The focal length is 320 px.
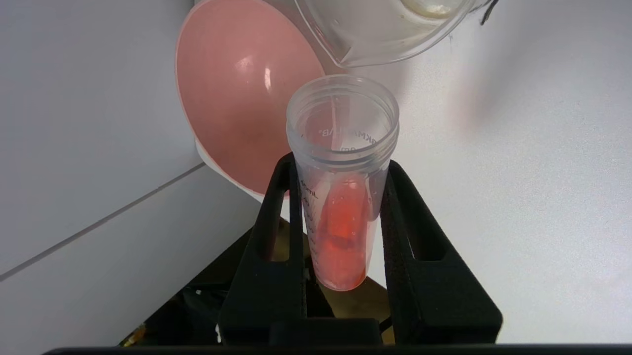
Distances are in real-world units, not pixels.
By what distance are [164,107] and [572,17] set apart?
34.6 centimetres

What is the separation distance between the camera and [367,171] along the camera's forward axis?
0.326ft

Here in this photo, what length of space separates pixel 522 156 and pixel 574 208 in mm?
50

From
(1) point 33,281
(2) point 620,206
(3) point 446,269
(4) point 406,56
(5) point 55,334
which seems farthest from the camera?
(5) point 55,334

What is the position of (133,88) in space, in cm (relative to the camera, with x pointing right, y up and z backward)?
(-17.0, 8.1, -29.8)

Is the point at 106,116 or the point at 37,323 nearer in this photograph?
the point at 106,116

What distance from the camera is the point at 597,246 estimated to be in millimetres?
219

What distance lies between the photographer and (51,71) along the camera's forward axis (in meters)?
0.235

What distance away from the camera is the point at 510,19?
0.186 meters

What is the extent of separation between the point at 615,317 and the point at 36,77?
0.461m

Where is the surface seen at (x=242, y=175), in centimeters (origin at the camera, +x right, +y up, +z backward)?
(-6.2, 0.0, -28.0)

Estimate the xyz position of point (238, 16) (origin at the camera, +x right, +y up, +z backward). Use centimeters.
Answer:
(-5.4, 11.4, -22.8)

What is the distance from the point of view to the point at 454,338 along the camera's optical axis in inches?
2.56

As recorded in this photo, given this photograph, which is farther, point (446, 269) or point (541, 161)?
point (541, 161)

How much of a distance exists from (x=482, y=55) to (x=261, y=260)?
0.652ft

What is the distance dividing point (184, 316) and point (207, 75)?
89.2 cm

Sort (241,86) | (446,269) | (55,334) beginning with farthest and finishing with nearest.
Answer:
(55,334), (241,86), (446,269)

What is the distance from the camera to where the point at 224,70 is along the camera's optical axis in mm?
276

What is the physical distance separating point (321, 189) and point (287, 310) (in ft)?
0.152

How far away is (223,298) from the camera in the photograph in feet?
2.918

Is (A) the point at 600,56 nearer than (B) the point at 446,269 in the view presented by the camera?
No

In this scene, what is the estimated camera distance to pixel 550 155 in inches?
8.21

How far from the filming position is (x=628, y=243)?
20.8 cm
